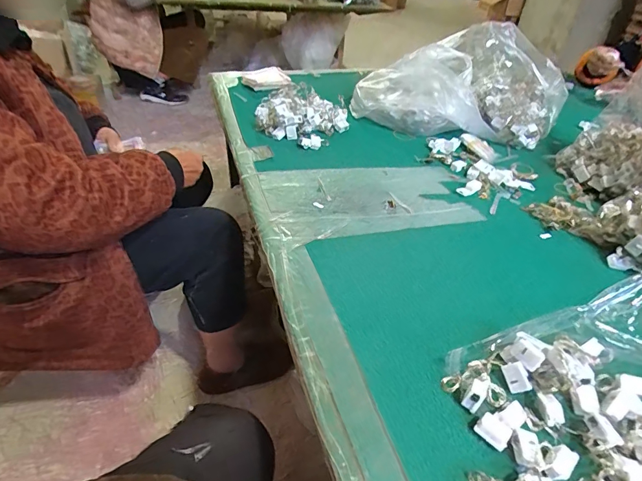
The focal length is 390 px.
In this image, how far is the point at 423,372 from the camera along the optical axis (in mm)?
405

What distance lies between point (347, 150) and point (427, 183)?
0.599 ft

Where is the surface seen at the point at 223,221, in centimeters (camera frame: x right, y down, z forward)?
(-17.8, -3.5, 72.0)

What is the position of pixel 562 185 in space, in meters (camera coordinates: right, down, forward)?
(0.446, -0.102, 0.729)

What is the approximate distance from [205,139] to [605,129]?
1.832 meters

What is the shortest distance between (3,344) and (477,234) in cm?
75.8

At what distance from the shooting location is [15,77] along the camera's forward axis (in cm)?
53.6

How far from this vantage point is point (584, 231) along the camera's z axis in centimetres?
60.4

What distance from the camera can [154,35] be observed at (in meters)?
1.941

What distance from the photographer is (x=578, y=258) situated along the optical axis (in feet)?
1.851

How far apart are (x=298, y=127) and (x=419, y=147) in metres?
0.251

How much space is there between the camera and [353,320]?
0.455m

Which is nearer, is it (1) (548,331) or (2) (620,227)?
(1) (548,331)

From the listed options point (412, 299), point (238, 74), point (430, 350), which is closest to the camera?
point (430, 350)

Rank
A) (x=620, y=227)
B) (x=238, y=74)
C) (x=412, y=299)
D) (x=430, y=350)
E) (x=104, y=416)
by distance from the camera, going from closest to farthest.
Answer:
(x=430, y=350) < (x=412, y=299) < (x=620, y=227) < (x=104, y=416) < (x=238, y=74)

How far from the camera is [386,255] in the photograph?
1.784 feet

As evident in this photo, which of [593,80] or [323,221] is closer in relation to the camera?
[323,221]

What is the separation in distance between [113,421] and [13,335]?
1.285 feet

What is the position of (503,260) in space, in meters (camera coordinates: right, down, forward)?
(0.252, 0.027, 0.545)

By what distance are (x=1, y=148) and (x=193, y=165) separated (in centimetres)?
31.0

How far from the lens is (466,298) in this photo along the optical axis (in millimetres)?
486

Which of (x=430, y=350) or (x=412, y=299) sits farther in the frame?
(x=412, y=299)

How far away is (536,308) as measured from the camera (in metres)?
0.477
